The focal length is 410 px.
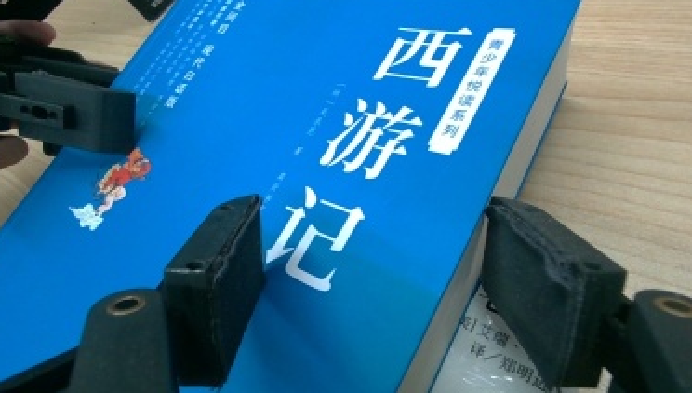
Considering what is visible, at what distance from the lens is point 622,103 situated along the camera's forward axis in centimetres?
14.0

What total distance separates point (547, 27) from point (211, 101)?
10.8cm

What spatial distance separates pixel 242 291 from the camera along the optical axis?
7.7 cm

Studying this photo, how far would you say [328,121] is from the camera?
11.2 centimetres

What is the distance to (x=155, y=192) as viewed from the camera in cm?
12.6

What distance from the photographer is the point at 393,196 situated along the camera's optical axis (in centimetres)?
9.2

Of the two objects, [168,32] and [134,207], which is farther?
[168,32]

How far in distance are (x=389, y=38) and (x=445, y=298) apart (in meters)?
0.080

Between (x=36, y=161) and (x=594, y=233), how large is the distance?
1.117ft

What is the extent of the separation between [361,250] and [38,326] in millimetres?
98

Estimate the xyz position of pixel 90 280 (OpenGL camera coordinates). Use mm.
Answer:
(-75, -24, -115)

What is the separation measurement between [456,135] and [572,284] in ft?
0.140

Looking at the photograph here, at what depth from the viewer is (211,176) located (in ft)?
0.391

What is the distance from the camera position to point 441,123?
0.319 ft

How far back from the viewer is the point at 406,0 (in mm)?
130

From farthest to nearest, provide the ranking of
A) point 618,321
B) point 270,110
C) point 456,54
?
point 270,110, point 456,54, point 618,321

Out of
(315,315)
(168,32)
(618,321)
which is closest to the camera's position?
(618,321)

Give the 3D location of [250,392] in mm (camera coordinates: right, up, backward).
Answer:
(-19, -39, -79)

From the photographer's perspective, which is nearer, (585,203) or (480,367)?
(480,367)

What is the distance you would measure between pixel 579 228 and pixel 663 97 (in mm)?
55

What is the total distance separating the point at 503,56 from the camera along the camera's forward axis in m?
0.101

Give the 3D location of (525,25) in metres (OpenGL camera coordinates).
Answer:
(0.046, 0.044, -0.103)
